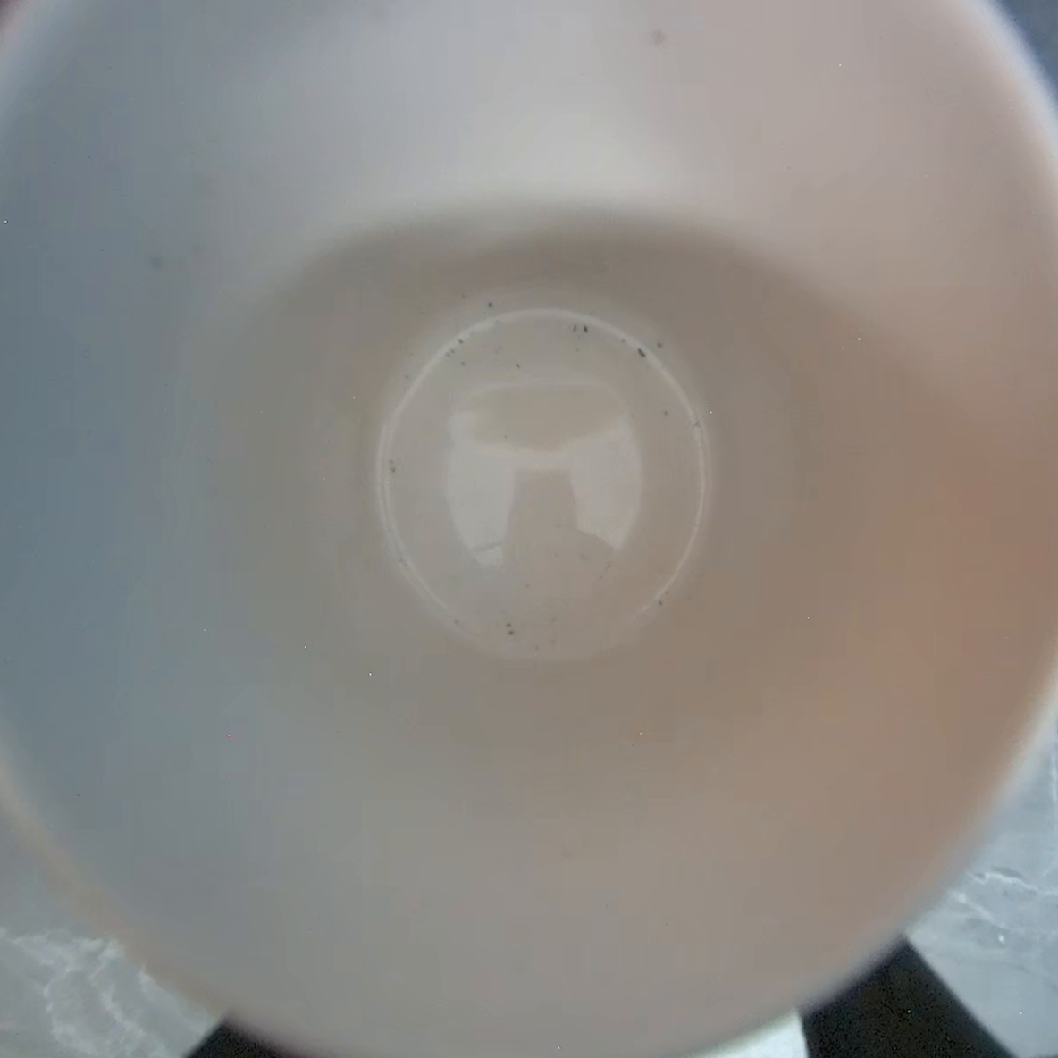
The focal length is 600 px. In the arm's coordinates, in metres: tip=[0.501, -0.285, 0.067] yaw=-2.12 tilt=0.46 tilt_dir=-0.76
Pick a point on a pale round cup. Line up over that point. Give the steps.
Pale round cup: at (544, 463)
Where the gripper would land: (571, 750)
Offset right in the picture: about -0.007 m
Offset up in the picture: about 0.063 m
Picture right, in the arm's axes = (cos(yaw), sin(yaw)) = (cos(-2.12), sin(-2.12)) = (-0.522, -0.853)
Picture up, in the arm's axes = (-sin(yaw), cos(yaw)) = (0.853, -0.522)
Move = offset right * picture right + offset up * picture up = -0.007 * (-0.522, -0.853) + 0.063 * (0.853, -0.522) = (0.057, -0.027) m
Target = tip + move = (0.501, -0.285) + (0.057, -0.027) = (0.558, -0.312) m
Length of the move = sqrt(0.057^2 + (-0.027)^2) = 0.063 m
Lined up before the move (within 0.02 m)? 0.063 >= 0.02, so no
